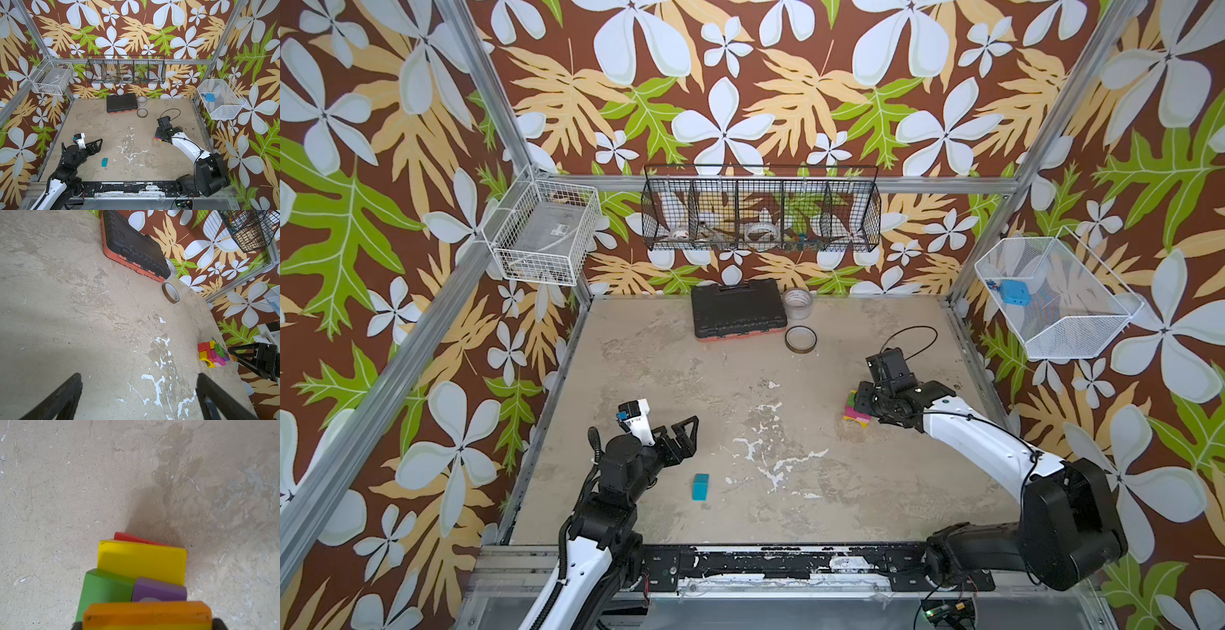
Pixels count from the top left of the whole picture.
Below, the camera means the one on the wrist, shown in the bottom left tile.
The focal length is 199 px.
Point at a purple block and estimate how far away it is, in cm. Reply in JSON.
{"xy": [158, 590], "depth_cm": 11.0}
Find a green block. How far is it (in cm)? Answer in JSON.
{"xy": [102, 590], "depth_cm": 11.6}
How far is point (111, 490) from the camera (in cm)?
19.6
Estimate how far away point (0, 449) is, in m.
0.22
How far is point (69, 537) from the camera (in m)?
0.20
